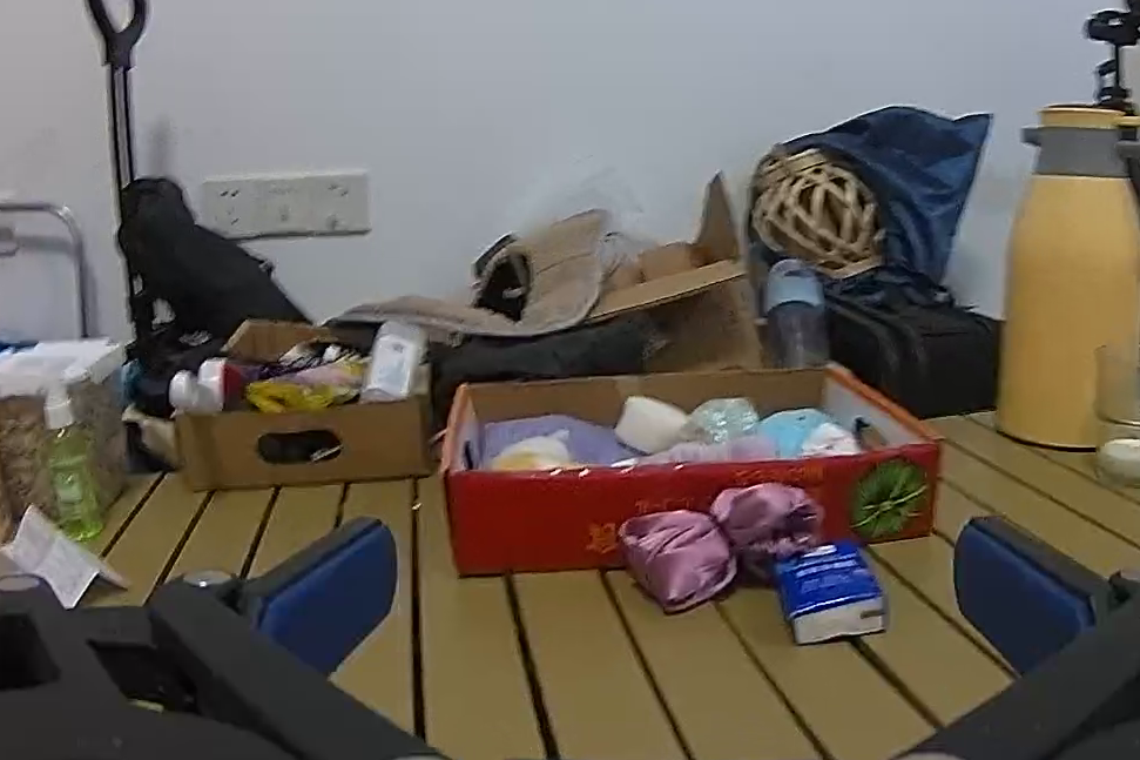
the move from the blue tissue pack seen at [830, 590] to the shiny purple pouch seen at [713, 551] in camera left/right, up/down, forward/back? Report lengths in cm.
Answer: left: 6.6, then up: 1.7, then forward: 2.7
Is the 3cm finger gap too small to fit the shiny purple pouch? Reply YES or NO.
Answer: YES
